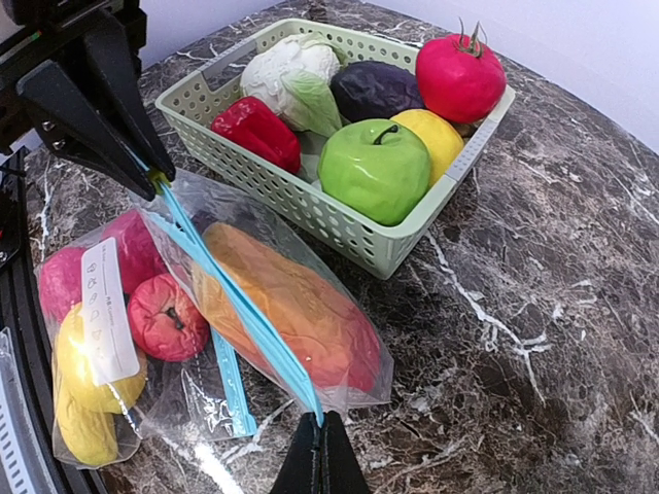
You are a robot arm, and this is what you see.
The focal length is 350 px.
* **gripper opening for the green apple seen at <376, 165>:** 69 mm
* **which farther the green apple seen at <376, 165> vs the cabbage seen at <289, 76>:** The cabbage
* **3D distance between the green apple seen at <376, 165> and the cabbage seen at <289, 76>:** 177 mm
